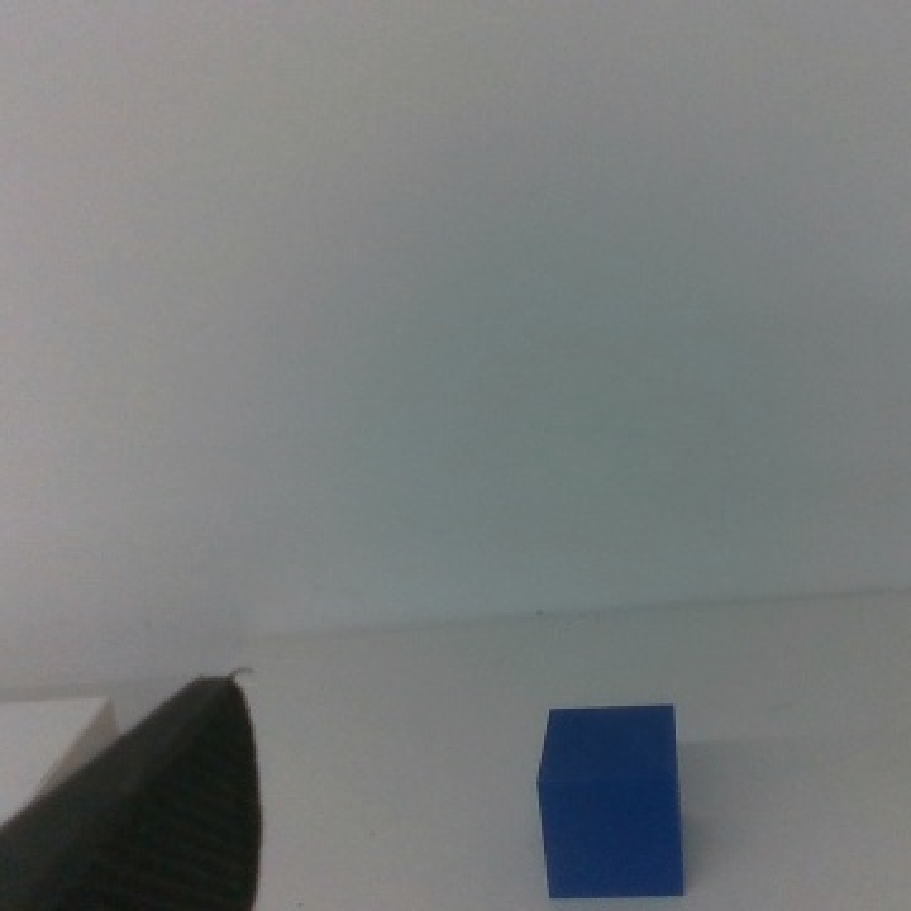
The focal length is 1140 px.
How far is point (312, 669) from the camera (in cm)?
63.0
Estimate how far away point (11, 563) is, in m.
0.650
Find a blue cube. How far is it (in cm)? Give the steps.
Position in the image: (608, 798)
Edge pixels: (540, 805), (679, 800)
Size in the image = sqrt((679 - 540)**2 + (805 - 800)**2) = 139 px
True size ~ 5.0 cm
Distance from the camera = focal length * true size / size in the image = 1140 * 5.0 / 139 = 41.0 cm
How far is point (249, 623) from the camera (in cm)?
66.3
